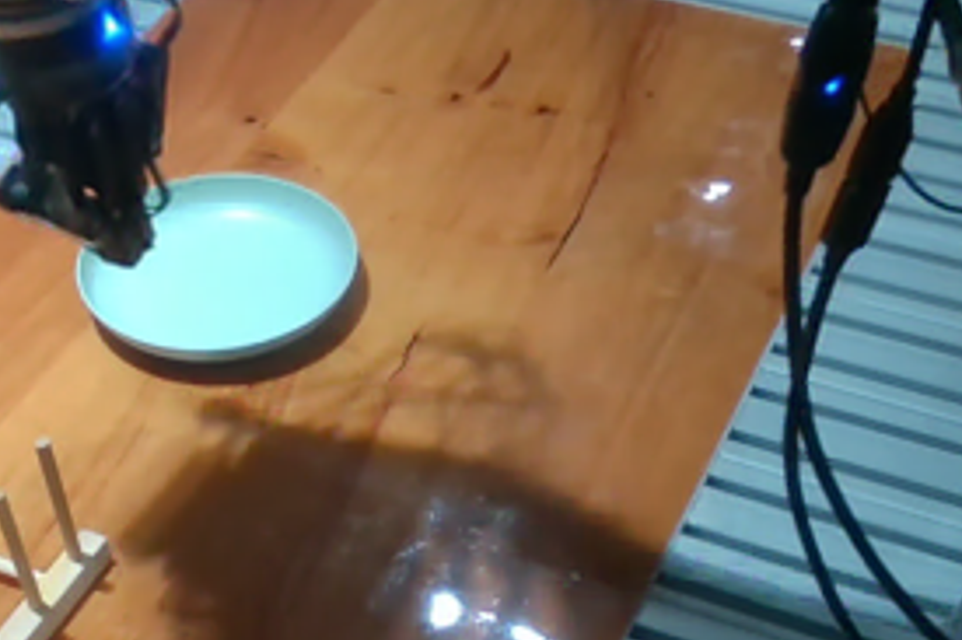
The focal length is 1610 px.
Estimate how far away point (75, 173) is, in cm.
80.7
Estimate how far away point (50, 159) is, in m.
0.78
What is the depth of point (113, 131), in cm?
81.7
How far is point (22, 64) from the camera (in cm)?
73.8
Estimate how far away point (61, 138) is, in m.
0.78
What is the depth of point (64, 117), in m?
0.78
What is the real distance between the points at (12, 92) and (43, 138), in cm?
2.6
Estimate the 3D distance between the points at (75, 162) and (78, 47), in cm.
7.5
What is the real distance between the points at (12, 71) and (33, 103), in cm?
1.8
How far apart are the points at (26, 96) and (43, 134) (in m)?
0.02
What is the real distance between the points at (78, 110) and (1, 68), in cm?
5.0
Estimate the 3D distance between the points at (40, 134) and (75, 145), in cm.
2.5
